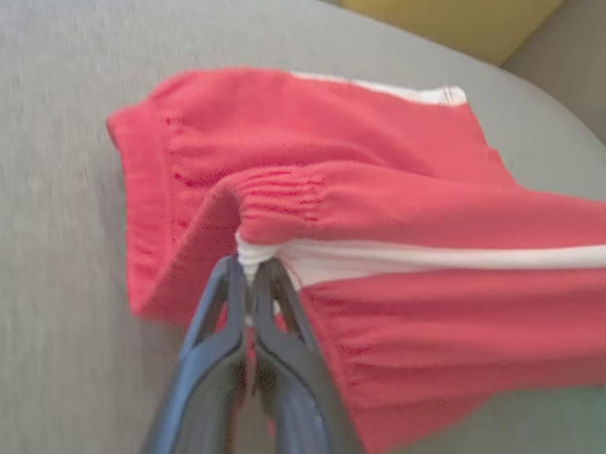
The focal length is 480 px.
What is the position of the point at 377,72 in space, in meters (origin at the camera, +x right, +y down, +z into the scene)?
(0.058, -0.122, 0.389)

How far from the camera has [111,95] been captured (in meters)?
0.221

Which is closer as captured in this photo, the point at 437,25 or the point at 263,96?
the point at 263,96

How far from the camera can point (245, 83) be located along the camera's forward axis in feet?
0.749

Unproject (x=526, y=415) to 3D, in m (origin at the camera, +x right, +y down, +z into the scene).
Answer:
(0.113, 0.096, 0.255)

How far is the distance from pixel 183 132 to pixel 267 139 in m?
0.035

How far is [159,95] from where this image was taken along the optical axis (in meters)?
0.195

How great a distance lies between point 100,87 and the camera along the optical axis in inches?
8.67

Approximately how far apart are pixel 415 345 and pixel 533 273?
0.047m

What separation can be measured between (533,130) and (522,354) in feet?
1.342

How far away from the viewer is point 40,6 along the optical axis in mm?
236

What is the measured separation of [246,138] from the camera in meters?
0.203

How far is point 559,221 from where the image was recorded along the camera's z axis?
173 mm

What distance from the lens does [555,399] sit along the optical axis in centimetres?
27.3

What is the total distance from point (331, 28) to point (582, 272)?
30.8 cm

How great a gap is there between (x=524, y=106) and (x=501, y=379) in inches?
17.61

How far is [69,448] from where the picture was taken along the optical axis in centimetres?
13.8

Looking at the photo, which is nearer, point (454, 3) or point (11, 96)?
point (11, 96)

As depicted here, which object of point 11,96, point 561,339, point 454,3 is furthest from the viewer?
point 454,3

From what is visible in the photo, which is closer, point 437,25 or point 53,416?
point 53,416

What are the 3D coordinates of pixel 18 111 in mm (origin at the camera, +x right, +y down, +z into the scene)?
(-119, -49, 189)

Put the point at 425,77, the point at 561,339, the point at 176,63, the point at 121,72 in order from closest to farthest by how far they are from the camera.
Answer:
the point at 561,339 → the point at 121,72 → the point at 176,63 → the point at 425,77

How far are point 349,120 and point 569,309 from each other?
148mm
